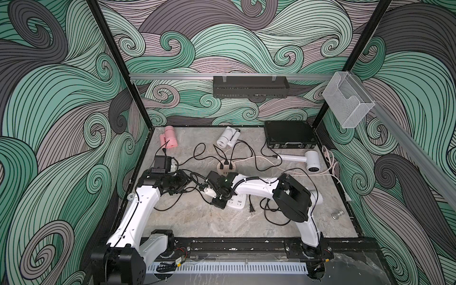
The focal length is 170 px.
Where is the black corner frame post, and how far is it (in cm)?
(320, 119), 119.2 cm
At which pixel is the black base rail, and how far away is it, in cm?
(270, 249), 75.9 cm
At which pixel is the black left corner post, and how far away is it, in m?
(133, 88), 1.015 m
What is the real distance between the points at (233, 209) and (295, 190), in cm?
42.6
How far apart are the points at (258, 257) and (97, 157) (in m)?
0.827
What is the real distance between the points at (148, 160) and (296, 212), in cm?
88.3
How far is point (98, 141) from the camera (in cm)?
77.5
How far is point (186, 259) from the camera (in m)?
0.721
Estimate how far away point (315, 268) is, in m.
0.768
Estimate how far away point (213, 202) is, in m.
0.778
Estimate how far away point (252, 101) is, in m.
1.131
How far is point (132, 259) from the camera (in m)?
0.383
